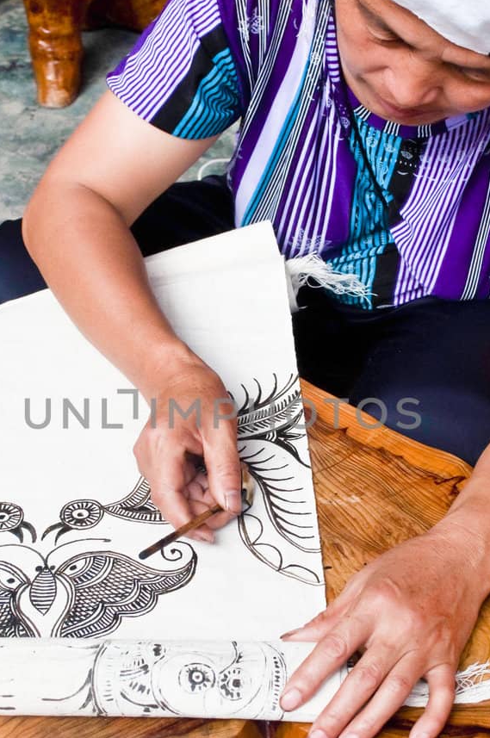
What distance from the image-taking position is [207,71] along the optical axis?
1.46 m

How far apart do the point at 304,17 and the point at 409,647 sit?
0.74 metres

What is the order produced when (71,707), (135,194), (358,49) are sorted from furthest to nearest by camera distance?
(135,194), (358,49), (71,707)

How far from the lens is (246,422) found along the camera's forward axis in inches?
50.3

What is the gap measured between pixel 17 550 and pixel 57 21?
2108mm

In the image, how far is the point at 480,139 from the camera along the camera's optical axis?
143cm

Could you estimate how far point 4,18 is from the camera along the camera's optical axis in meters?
3.47

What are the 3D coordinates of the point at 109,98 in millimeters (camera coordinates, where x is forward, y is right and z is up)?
(1471, -163, 326)

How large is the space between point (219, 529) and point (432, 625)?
0.24m

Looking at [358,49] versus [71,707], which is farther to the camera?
[358,49]

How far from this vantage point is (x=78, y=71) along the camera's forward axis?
123 inches

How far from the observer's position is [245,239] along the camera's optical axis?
1445mm

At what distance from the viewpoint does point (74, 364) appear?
1.33 metres

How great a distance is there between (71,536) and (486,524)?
40 cm

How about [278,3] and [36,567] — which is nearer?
[36,567]

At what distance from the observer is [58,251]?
54.7 inches

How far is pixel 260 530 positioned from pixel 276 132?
56cm

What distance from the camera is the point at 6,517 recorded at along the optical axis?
1167 millimetres

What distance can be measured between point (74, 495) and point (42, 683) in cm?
25

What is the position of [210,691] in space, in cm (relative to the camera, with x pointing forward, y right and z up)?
(100, -3, -27)

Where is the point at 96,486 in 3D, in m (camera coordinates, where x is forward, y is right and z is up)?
(1.21, -0.15, -0.12)

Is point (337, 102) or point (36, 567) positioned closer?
point (36, 567)

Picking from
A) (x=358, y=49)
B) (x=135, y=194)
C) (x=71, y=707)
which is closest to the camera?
(x=71, y=707)
